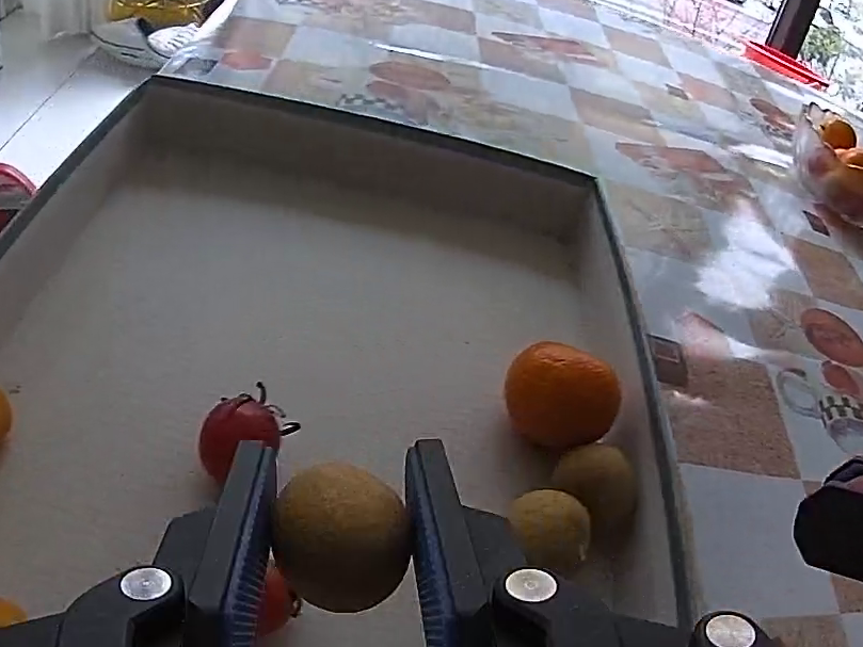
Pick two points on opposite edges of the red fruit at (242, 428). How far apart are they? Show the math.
Real size ≈ 2.4 cm
Opposite edges: (200, 456), (277, 406)
Apparent size = √((277 − 200)² + (456 − 406)²) = 92 px
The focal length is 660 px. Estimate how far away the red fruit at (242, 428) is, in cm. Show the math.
Depth = focal length × real size / apparent size = 660 × 2.4 / 92 = 17.2 cm
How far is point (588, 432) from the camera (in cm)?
18.6
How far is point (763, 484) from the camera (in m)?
0.208
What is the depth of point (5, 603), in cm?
13.2
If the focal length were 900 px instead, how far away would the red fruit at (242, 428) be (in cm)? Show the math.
Depth = focal length × real size / apparent size = 900 × 2.4 / 92 = 23.5 cm
